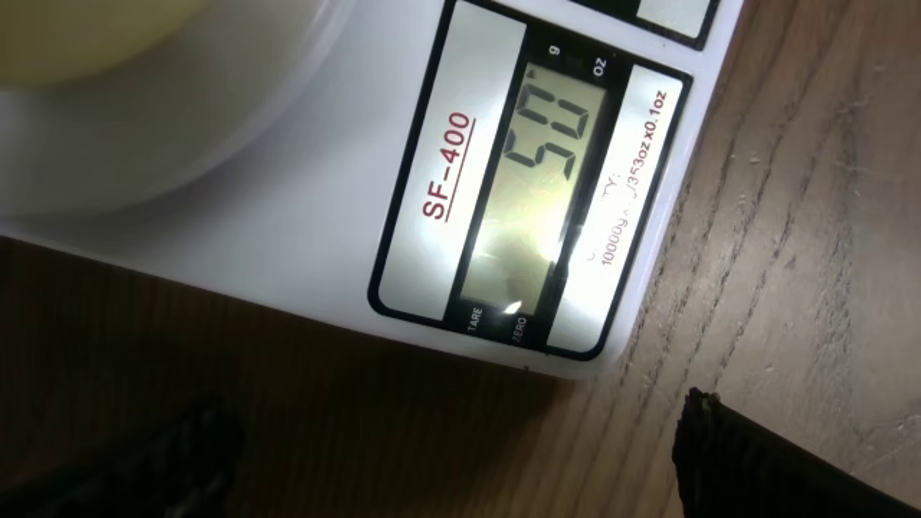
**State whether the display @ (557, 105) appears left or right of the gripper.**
right

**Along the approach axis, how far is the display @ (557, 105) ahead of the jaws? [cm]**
around 3.3 cm

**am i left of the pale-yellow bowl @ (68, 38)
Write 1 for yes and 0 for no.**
0

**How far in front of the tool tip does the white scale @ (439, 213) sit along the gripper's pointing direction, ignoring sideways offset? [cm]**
around 2.3 cm

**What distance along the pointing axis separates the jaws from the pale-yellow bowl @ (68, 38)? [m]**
around 0.011 m

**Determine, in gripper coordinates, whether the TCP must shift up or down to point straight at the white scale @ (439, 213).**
up

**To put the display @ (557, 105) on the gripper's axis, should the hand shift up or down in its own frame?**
up

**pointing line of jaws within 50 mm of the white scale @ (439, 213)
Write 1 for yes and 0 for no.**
1

